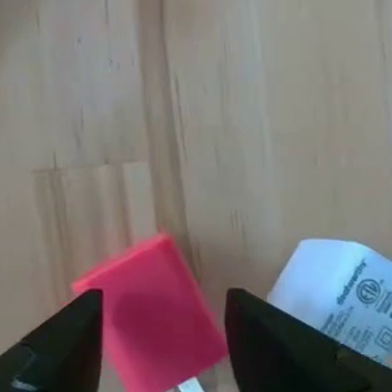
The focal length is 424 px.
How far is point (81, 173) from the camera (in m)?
0.147
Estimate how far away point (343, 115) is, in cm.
15.2
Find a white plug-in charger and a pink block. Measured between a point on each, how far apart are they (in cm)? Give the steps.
White plug-in charger: at (349, 298), depth: about 11.3 cm
Pink block: at (151, 317), depth: about 11.5 cm
Offset across the image: about 5.3 cm
Depth offset = 11.5 - 11.3 = 0.2 cm
Total distance = sqrt(offset across the image^2 + depth offset^2) = sqrt(5.3^2 + 0.2^2) = 5.3 cm
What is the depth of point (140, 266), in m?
0.114
